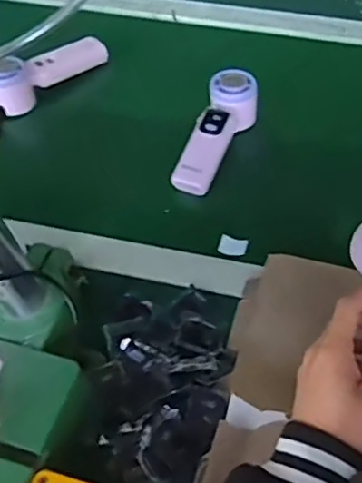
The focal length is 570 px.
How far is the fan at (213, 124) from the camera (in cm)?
67.5
